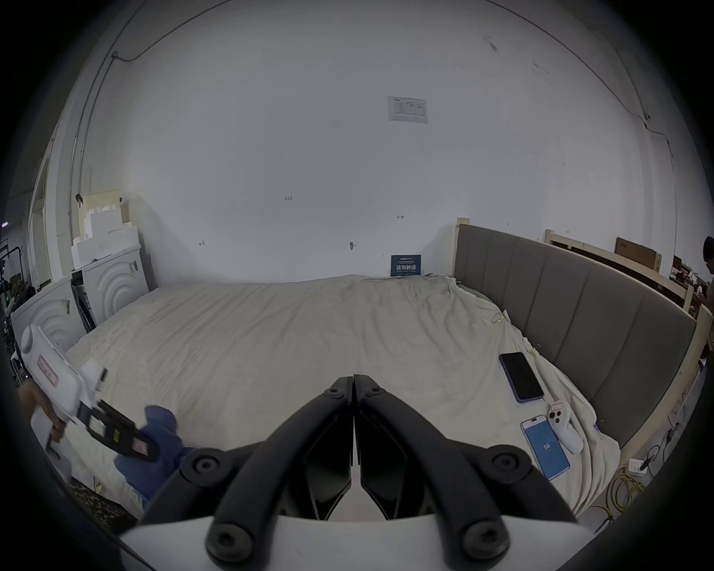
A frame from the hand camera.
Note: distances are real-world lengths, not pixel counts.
A straight line from the point at 495,282 to the point at 447,320 would be 10.2 inches long.
The depth at the point at 228,121 is 33.9 inches.
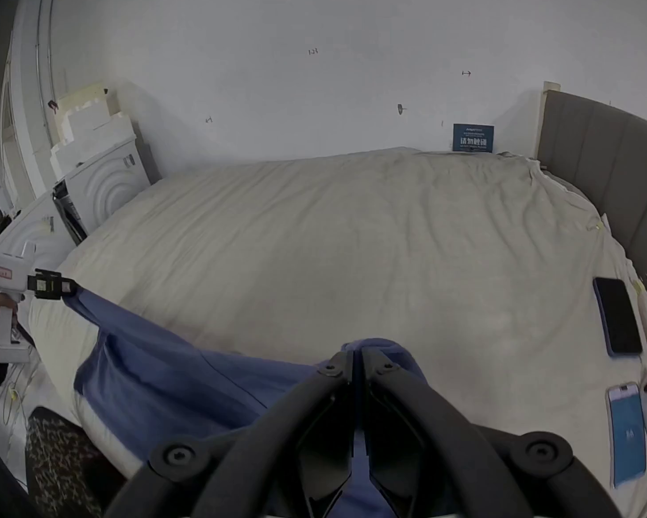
A straight line from the point at 435,211 to the point at 356,245 would be 8.3 inches long.
The depth at the point at 435,211 is 21.1 inches.
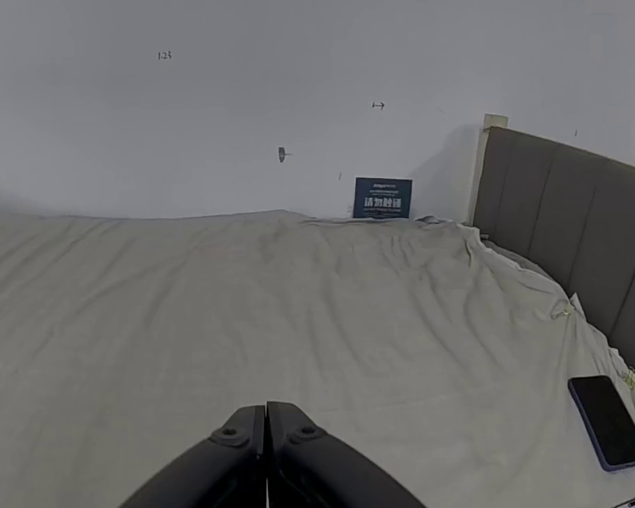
A straight line from the point at 361,168 to the point at 317,49 would be 14.6 inches long.
The depth at the point at 537,493 is 13.7 inches.
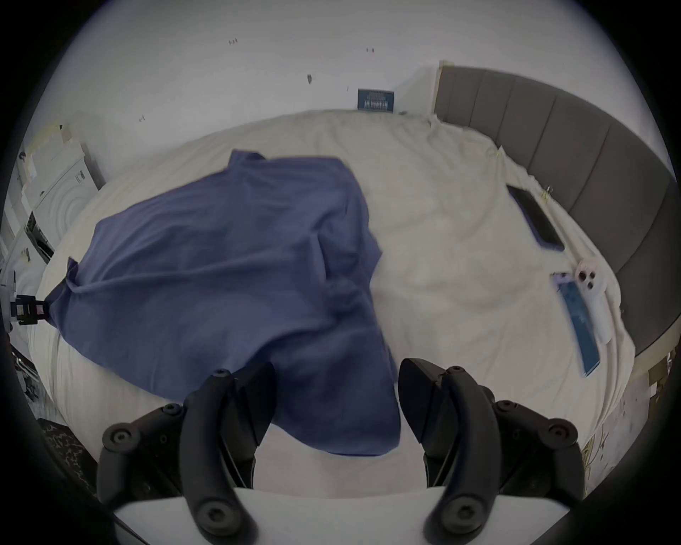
A straight line from the point at 306,441 to the point at 329,124 would be 27.7 inches long.
The depth at the point at 306,441 is 5.0 inches.
